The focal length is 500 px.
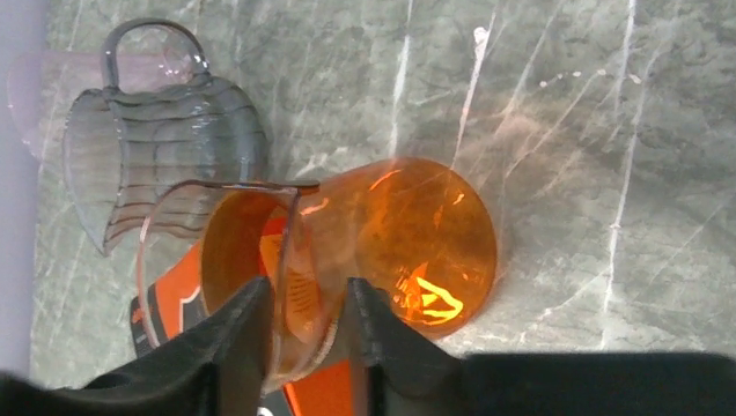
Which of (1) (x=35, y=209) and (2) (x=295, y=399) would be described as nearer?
(2) (x=295, y=399)

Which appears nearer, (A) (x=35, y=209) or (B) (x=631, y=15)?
(B) (x=631, y=15)

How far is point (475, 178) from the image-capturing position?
23.5 centimetres

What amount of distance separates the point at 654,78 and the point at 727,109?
0.083ft

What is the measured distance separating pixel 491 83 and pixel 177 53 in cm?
19.3

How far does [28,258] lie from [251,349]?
62.8cm

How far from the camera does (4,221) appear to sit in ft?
1.83

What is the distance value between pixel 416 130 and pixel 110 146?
6.39 inches

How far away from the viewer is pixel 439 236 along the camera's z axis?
0.20 m

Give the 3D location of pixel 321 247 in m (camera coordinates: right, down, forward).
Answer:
(-0.016, 0.013, 0.167)

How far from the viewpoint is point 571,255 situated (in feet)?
0.69

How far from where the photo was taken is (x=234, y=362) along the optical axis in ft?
0.29

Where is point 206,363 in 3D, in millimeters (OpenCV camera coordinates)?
(-26, 25, 78)

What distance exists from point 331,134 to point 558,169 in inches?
4.90

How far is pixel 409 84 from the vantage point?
0.831ft

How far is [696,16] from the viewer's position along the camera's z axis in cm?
18.4

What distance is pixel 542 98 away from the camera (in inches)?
8.50

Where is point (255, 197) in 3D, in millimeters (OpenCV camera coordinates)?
(-40, -4, 176)

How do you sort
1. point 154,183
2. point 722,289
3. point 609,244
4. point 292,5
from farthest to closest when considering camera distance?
point 292,5
point 154,183
point 609,244
point 722,289

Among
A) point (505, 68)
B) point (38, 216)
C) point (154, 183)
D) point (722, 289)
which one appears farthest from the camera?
point (38, 216)

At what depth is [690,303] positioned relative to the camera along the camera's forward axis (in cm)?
18.8

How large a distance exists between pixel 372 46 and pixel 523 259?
0.13 metres

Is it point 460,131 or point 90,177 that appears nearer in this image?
point 460,131
